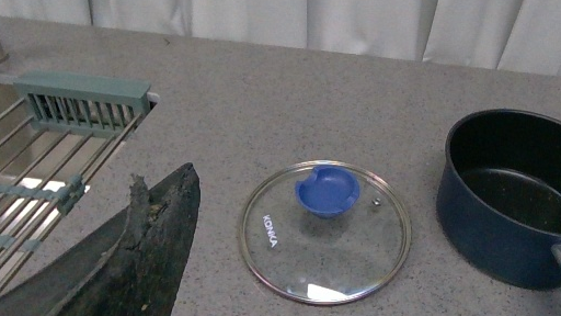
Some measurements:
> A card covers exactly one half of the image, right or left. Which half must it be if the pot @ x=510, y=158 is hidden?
right
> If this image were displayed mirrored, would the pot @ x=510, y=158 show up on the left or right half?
left
